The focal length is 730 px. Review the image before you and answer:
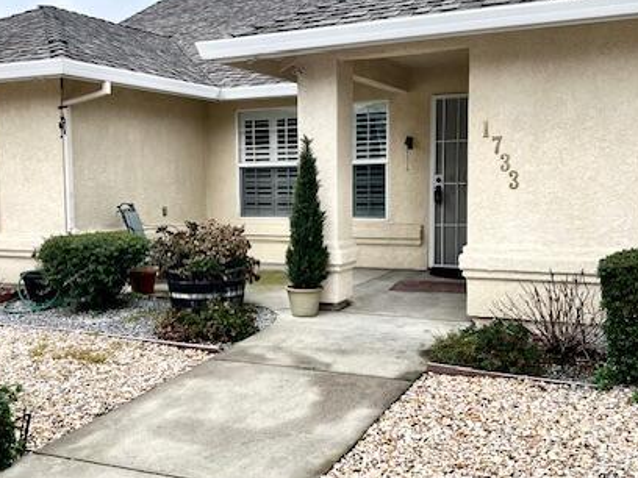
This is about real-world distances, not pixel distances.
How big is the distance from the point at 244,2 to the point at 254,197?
5.08 m

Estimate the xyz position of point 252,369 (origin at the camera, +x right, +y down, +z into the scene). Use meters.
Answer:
(-0.54, 1.05, 5.87)

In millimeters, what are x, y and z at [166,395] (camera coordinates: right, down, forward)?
(-1118, 1151, 5292)

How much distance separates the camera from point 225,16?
14.2 meters

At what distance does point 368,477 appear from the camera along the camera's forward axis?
388cm

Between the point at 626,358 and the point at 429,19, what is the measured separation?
341 centimetres

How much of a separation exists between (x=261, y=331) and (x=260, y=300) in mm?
1705

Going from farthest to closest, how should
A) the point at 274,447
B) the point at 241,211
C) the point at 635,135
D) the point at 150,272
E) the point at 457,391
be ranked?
the point at 241,211
the point at 150,272
the point at 635,135
the point at 457,391
the point at 274,447

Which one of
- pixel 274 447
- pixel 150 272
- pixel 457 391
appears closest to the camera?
pixel 274 447

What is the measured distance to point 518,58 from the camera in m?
6.84

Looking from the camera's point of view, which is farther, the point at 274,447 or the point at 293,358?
the point at 293,358

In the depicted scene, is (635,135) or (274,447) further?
(635,135)

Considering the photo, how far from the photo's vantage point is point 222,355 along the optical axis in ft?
20.7

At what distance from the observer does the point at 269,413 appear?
4.89 m

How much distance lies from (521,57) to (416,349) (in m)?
2.85

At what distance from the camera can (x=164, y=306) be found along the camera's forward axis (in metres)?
8.48

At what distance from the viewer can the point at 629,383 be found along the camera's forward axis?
535 centimetres

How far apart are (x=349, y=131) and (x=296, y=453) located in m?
4.58

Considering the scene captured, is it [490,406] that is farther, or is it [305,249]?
[305,249]

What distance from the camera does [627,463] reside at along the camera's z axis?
13.2 ft

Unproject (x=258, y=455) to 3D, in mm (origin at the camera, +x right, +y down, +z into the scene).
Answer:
(-350, 1251, 4201)

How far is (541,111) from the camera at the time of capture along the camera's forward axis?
6.79 meters

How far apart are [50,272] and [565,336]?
5466 mm
